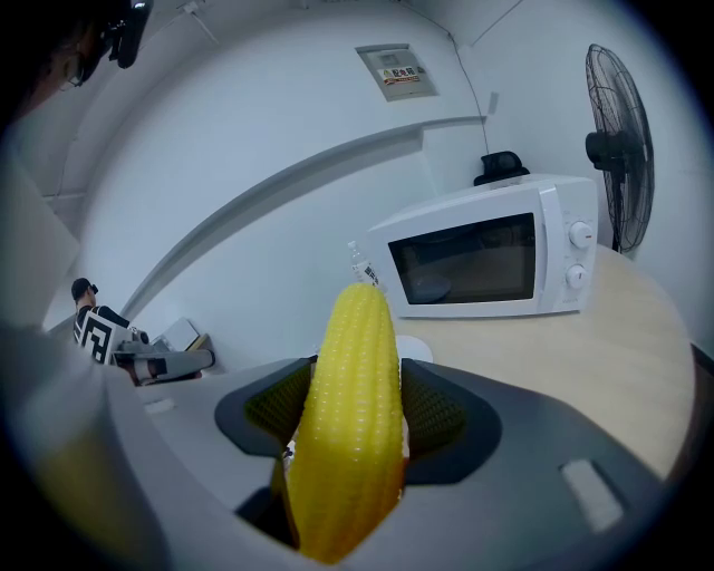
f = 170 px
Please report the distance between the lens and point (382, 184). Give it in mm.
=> 1105mm
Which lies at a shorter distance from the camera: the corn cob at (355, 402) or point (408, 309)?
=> The corn cob at (355, 402)
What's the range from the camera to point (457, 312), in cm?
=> 33.9cm
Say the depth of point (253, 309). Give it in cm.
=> 127.3cm
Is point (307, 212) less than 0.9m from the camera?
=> Nope
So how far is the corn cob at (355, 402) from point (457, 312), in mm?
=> 358mm
